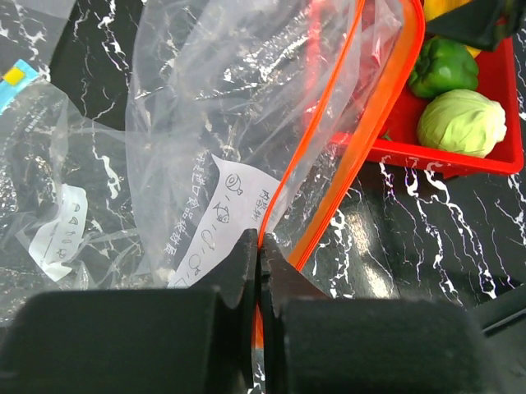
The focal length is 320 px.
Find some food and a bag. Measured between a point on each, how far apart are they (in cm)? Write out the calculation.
Food: at (461, 122), depth ~ 38.5 cm
Bag: at (66, 207), depth ~ 34.9 cm
Difference in the image plane ~ 46.7 cm
Depth difference = 38.5 - 34.9 = 3.6 cm
Total distance = sqrt(difference in the image plane**2 + depth difference**2) = sqrt(46.7**2 + 3.6**2) = 46.8 cm
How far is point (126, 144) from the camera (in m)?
0.38
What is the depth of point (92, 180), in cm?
36.0
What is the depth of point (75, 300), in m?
0.03
